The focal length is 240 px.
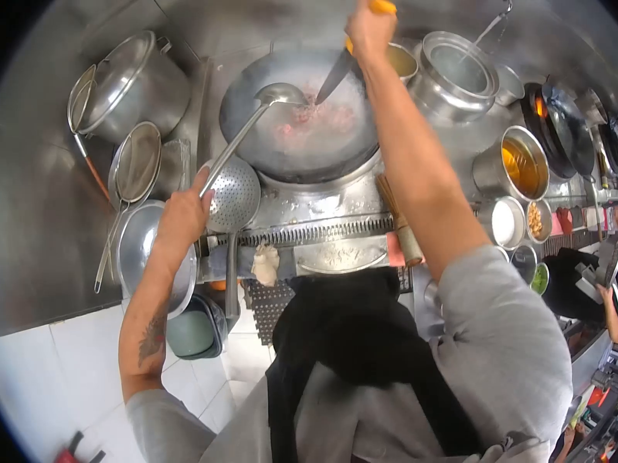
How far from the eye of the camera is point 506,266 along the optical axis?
6.81 inches

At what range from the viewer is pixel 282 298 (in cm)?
143.4

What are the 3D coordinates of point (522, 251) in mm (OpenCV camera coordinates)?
(759, 64, 587)

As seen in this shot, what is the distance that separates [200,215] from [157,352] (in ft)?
0.745

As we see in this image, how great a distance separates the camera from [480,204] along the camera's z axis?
67.4 cm

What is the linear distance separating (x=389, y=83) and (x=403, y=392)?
14.26 inches

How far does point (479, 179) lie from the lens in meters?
0.668

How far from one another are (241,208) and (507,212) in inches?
31.93

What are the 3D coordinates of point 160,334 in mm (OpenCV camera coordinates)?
(-224, 149, 275)

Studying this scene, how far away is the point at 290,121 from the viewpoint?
58.0 cm

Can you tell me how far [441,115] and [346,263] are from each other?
2.228 feet

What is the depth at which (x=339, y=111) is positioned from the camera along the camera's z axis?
55.2 centimetres

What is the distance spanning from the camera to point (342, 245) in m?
0.621

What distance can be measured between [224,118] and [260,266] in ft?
1.303

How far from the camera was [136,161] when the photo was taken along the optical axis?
23.37 inches

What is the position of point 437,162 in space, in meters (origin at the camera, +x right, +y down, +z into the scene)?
(0.158, -0.087, 0.254)

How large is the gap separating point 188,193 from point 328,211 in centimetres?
46.2

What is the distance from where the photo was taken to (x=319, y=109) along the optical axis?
0.551 meters
